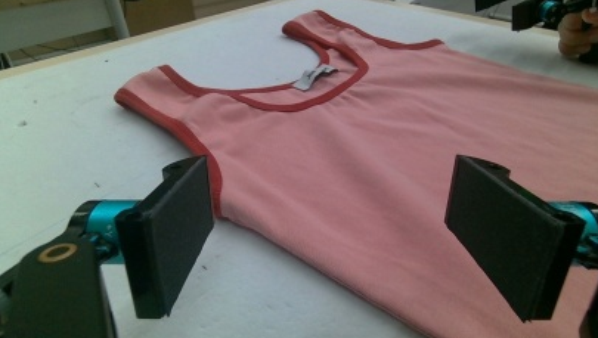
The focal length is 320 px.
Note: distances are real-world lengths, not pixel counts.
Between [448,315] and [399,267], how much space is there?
0.026 metres

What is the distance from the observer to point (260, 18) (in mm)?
451

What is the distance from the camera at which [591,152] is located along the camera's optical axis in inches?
8.54

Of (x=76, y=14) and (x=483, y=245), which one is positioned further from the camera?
(x=76, y=14)

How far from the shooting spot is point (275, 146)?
213 mm

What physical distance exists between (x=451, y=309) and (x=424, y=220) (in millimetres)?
48

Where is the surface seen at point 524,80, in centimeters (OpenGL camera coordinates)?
(21.2, 8.3, -29.8)

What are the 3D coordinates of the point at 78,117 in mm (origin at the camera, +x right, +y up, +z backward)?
(-162, 38, -235)

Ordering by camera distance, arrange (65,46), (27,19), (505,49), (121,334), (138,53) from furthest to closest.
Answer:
1. (65,46)
2. (27,19)
3. (505,49)
4. (138,53)
5. (121,334)

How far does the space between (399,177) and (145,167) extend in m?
0.153

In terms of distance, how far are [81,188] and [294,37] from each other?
0.289 metres

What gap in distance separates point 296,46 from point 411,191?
0.812 ft

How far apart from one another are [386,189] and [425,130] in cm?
7.7

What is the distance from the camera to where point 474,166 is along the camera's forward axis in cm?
9.2

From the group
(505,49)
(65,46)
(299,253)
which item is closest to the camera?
(299,253)

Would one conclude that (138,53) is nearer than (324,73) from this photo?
No

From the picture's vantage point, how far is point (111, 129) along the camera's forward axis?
8.82 inches

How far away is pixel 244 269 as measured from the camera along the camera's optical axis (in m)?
0.142

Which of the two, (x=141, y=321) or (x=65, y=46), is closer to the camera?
(x=141, y=321)

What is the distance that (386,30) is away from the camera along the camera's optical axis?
0.431m

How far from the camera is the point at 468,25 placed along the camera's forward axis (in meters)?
0.460

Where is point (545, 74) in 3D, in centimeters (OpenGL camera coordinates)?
(25.5, 9.8, -32.8)

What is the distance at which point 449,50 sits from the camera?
348mm
